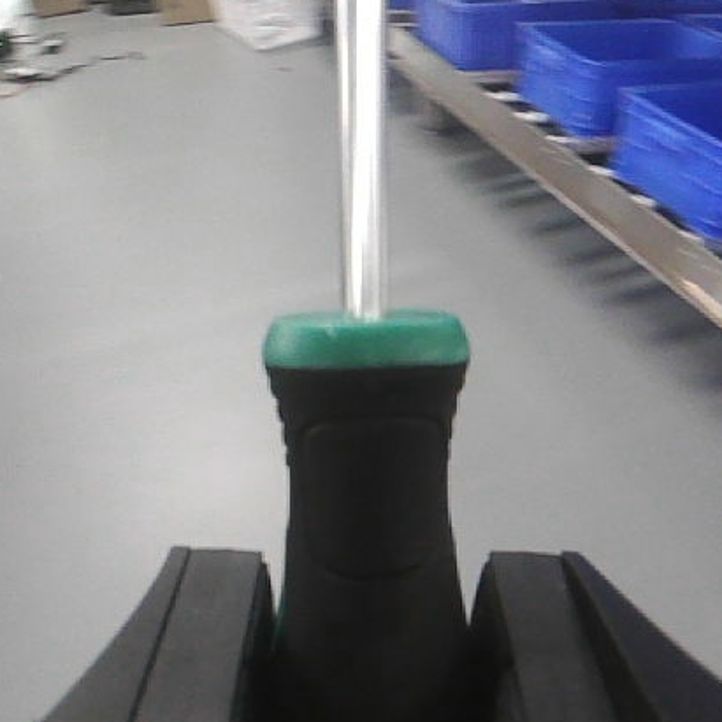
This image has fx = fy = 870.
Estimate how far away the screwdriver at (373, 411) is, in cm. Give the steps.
Physical size ≈ 2.1 cm
Endpoints: (280, 411), (454, 411)
Size in the image = 454 − 280 = 174 px
Depth = focal length × physical size ÷ size in the image = 870 × 2.1 ÷ 174 = 10.5 cm
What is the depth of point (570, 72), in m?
1.859
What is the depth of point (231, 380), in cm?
187.8
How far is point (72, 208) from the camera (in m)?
2.588
